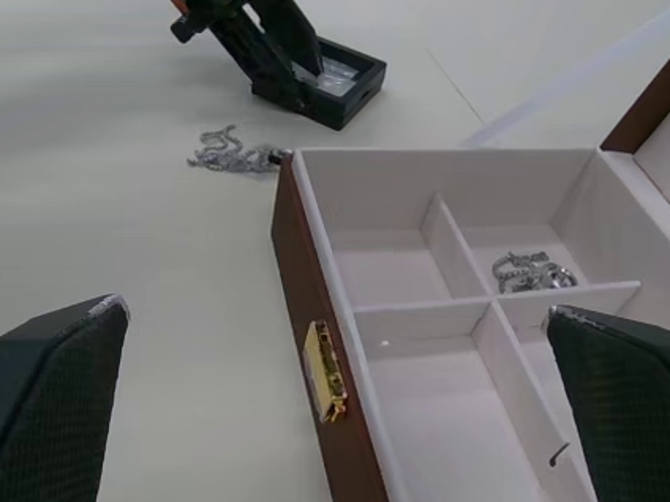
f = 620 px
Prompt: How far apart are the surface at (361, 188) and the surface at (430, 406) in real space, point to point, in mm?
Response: ~109 mm

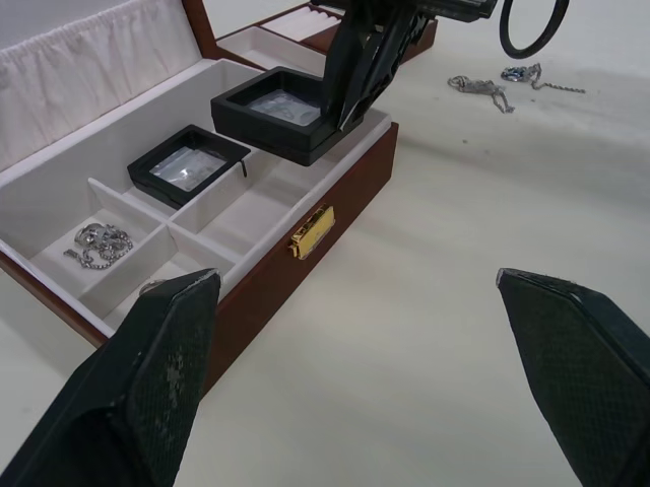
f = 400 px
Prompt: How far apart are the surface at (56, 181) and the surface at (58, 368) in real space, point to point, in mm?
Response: ~118 mm

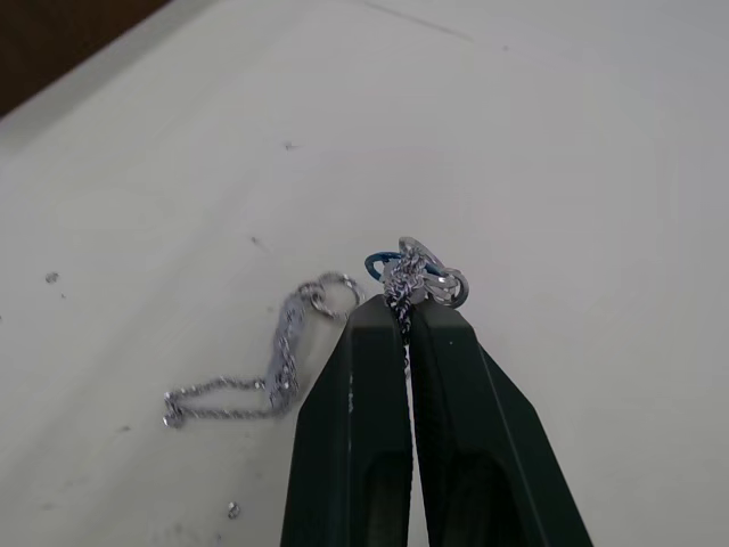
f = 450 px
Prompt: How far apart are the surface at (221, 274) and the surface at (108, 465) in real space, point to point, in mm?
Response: ~67 mm

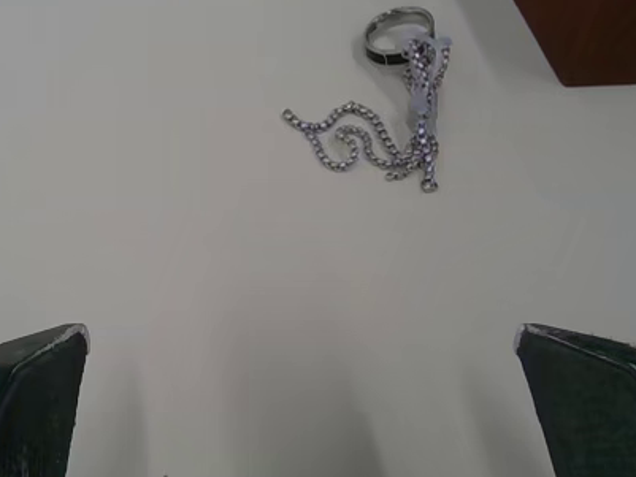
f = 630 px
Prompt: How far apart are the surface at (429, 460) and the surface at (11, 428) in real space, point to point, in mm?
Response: ~94 mm

